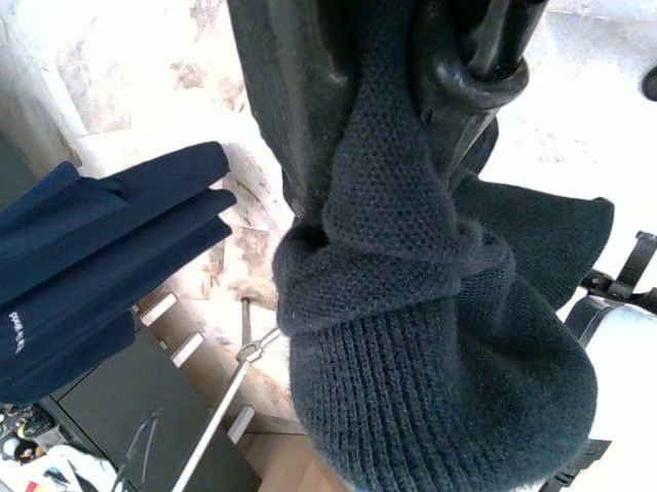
Q: Let me know whether the point at (86, 437) is farther from the camera than 48 cm. True or false?
A: true
Q: From where the camera sits, does the point at (101, 57) lie nearer than the point at (421, 354)? True or false?
A: false
Q: Checking: how far is the point at (423, 390) from my camera right now, in centimetres? Roughly is fine.
A: 6 cm
Q: Is it the case that the point at (440, 272) lies farther from the camera than the point at (36, 201)? True or false?
A: false
Q: Measure the straight-line distance from the point at (194, 253) to the point at (440, 272). Report lengths in centimetres. Roughly is fine.
A: 93 cm
